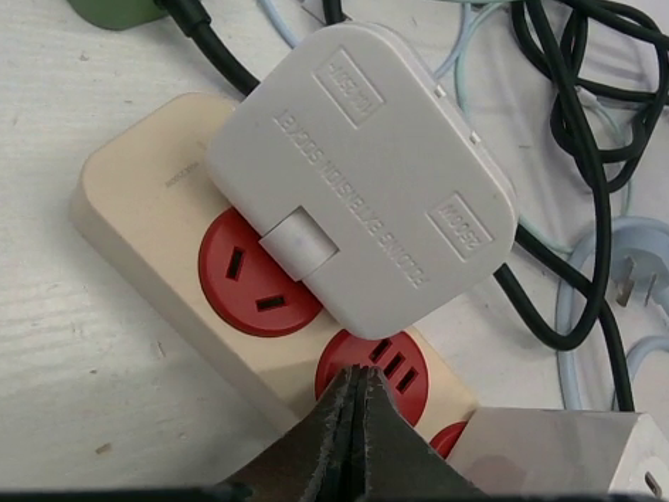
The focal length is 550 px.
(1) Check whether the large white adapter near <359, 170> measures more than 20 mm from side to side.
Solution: yes
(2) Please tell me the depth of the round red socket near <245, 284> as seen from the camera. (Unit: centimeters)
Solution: 13.9 cm
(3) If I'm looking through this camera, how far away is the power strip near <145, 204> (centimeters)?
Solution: 13.1 cm
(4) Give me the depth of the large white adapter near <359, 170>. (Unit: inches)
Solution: 4.8 in
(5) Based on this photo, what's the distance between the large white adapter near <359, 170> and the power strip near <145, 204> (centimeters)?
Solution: 5.3 cm
